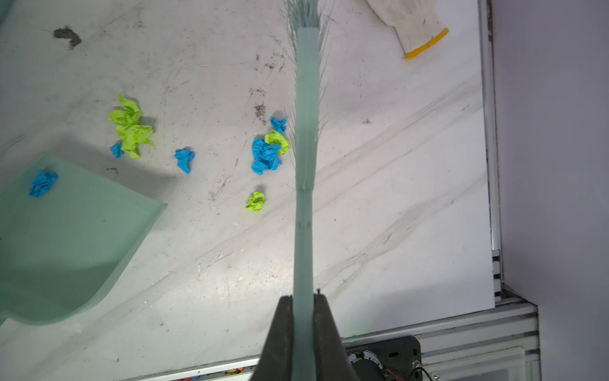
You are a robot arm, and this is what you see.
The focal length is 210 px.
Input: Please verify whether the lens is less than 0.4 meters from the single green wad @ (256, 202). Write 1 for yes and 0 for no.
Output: 1
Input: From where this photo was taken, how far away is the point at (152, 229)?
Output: Estimated at 291 millimeters.
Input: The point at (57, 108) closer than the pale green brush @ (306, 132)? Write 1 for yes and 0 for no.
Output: 0
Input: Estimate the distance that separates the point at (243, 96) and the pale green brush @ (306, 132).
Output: approx 241 millimeters
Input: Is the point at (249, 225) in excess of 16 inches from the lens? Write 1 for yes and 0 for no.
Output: 0
